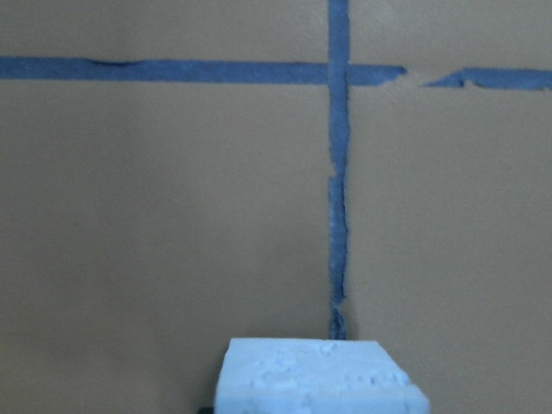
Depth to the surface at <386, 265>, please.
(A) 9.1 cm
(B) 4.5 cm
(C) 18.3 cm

(C) 18.3 cm

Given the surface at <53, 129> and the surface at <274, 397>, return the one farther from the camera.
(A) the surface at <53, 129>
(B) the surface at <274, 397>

(A) the surface at <53, 129>

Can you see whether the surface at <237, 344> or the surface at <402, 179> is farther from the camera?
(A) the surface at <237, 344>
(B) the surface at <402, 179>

(B) the surface at <402, 179>

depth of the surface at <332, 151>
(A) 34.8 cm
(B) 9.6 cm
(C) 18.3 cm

(C) 18.3 cm

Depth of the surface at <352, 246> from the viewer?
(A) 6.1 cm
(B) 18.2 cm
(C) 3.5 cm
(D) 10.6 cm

(B) 18.2 cm

